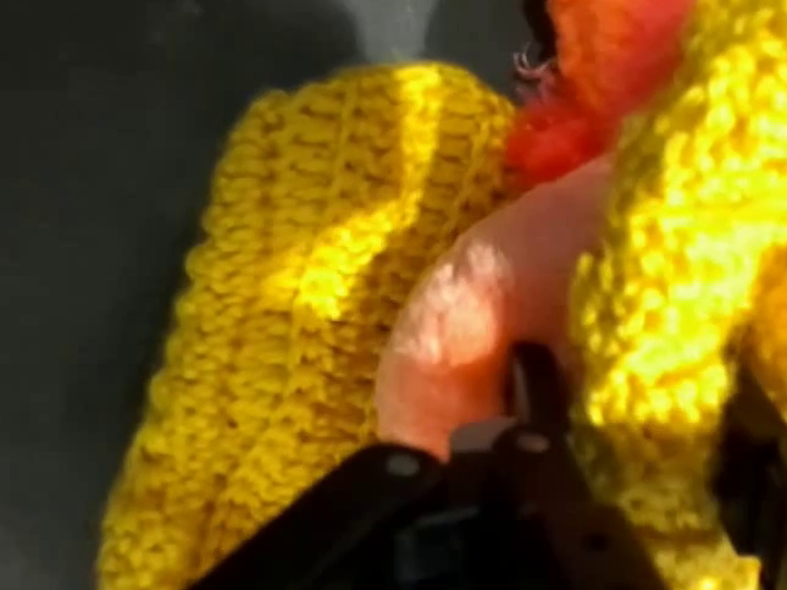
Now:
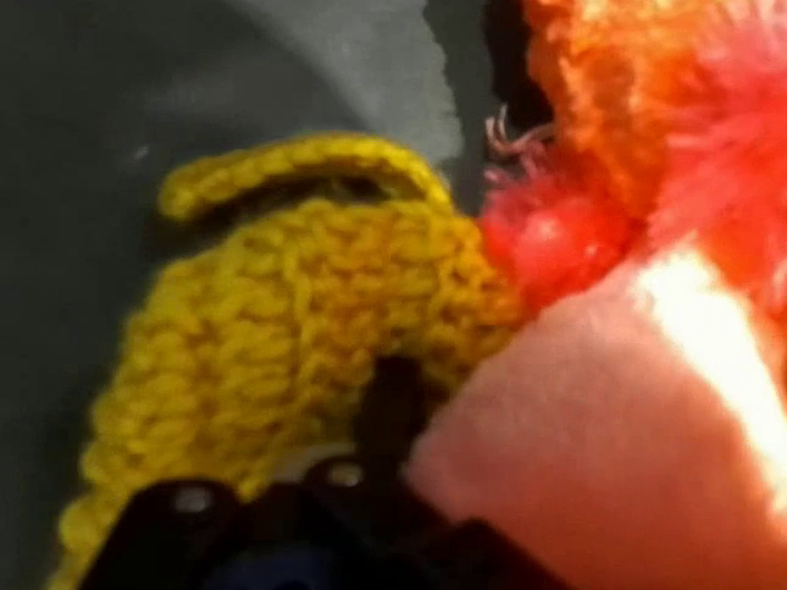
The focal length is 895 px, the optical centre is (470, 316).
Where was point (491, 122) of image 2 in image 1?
[516, 55]
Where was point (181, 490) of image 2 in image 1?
on the gripper
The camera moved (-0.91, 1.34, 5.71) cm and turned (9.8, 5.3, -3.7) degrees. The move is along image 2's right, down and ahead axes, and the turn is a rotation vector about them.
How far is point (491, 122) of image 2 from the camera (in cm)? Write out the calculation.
In image 1: (516, 55)
Lens distortion: small
Without the rotation = (516, 55) rotated by (-9.8, -5.3, 3.7) degrees = (444, 216)
Shift in y = 216 − 122 = 94 px
Pixels from centre = 216 − 316 = -100 px
Depth = (focal length × move down − pixels from centre × move ahead) ÷ shift = (895 × 1.34 − (-100) × 5.71) ÷ 94 = (1199.3 − (-571)) ÷ 94 = 1770.3 ÷ 94 = 18.8 cm
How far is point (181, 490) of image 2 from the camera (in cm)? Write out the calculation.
In image 1: it moves with the camera, so can't triangulate
Estimated depth ≈ 11.1 cm
